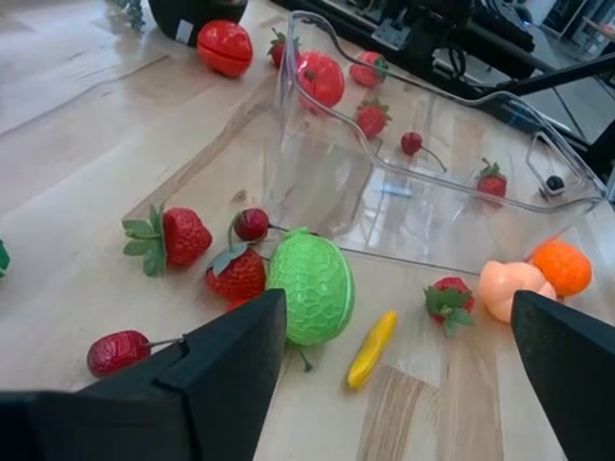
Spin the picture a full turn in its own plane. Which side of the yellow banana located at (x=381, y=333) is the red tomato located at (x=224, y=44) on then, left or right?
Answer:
left
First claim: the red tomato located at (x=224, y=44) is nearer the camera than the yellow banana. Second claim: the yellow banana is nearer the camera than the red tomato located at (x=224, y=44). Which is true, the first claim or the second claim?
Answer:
the second claim
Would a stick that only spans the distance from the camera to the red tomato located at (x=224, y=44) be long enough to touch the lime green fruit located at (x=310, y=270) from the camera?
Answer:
yes
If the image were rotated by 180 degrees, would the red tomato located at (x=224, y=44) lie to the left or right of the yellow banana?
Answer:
right
